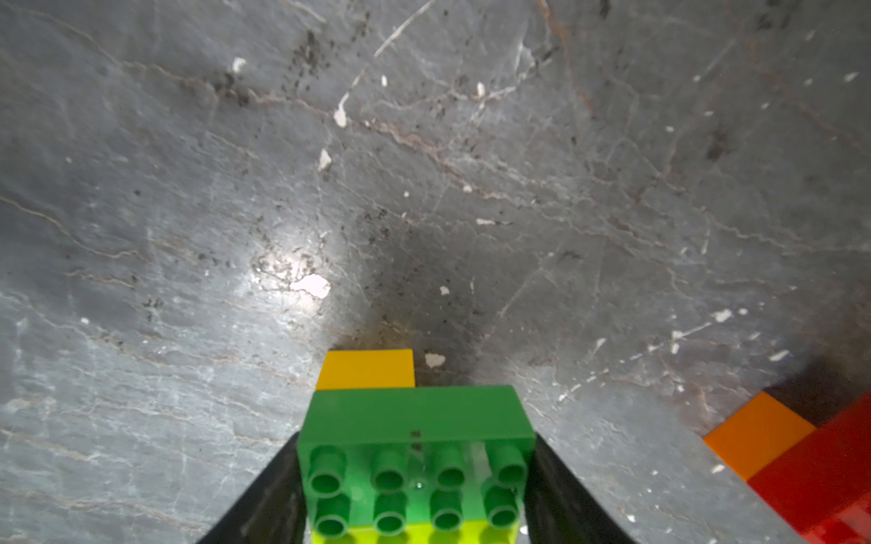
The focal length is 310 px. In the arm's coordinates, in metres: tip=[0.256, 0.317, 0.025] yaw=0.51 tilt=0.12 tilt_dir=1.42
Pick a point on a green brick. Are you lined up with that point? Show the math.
Green brick: at (417, 419)
Where the gripper would land: (422, 446)
Error right in the image ~ -0.001 m
Error up in the image ~ 0.008 m
Image right, in the arm's axes = (cos(yaw), sin(yaw)) = (cos(0.51), sin(0.51)) = (0.873, 0.488)
Image up, in the arm's axes = (-sin(yaw), cos(yaw)) = (-0.488, 0.873)
Move = error right * image right + error up * image up = -0.001 * (0.873, 0.488) + 0.008 * (-0.488, 0.873) = (-0.005, 0.006) m
New position = tip + move = (0.256, 0.317) + (-0.005, 0.006) = (0.251, 0.323) m
Length of the move = sqrt((-0.005)**2 + 0.006**2) = 0.008 m
Lined up (within 0.02 m)? 0.008 < 0.02, so yes
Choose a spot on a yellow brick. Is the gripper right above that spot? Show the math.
Yellow brick: at (365, 369)
Where the gripper would land: (422, 446)
Error right in the image ~ -0.018 m
Error up in the image ~ 0.017 m
Image right, in the arm's axes = (cos(yaw), sin(yaw)) = (cos(0.51), sin(0.51)) = (0.873, 0.488)
Image up, in the arm's axes = (-sin(yaw), cos(yaw)) = (-0.488, 0.873)
Move = error right * image right + error up * image up = -0.018 * (0.873, 0.488) + 0.017 * (-0.488, 0.873) = (-0.024, 0.006) m
New position = tip + move = (0.256, 0.317) + (-0.024, 0.006) = (0.232, 0.323) m
Length of the move = sqrt((-0.024)**2 + 0.006**2) = 0.025 m
Lined up (within 0.02 m)? 0.025 >= 0.02, so no
